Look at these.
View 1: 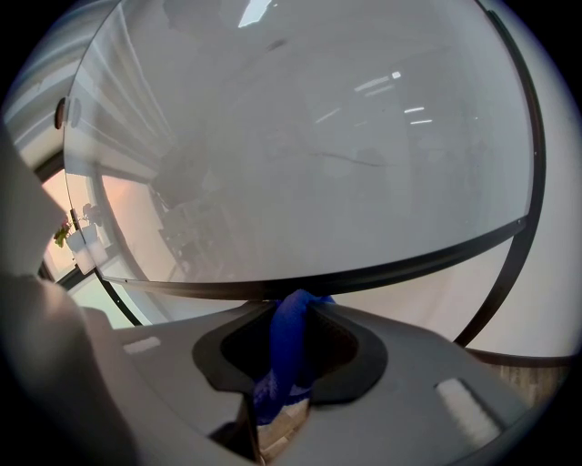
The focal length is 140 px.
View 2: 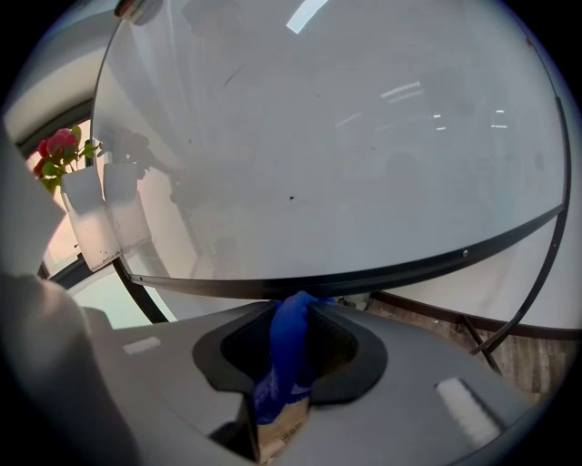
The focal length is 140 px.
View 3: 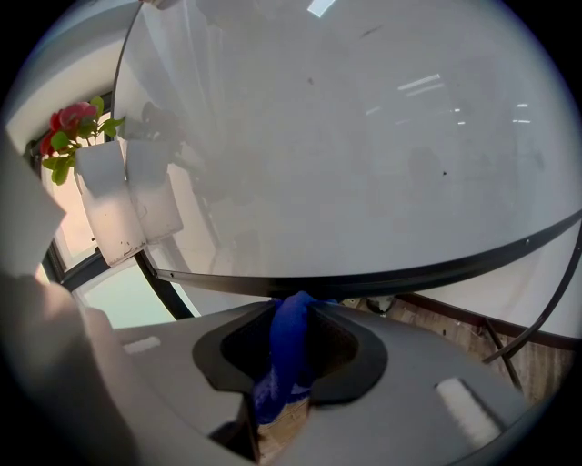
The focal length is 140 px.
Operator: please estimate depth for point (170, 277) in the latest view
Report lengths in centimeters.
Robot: Looks like 15.4 centimetres.
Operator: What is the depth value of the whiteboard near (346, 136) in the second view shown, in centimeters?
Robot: It's roughly 5.4 centimetres from the lens.
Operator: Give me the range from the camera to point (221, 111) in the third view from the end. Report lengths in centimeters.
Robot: It's roughly 6.1 centimetres from the lens.
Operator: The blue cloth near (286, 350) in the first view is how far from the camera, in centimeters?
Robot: Looks like 7.6 centimetres.
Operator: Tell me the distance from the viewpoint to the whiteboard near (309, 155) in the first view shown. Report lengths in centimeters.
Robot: Approximately 6.8 centimetres.
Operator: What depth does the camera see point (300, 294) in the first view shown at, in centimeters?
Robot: 9.8 centimetres.
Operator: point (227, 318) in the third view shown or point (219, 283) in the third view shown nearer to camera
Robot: I'd say point (227, 318) in the third view shown.
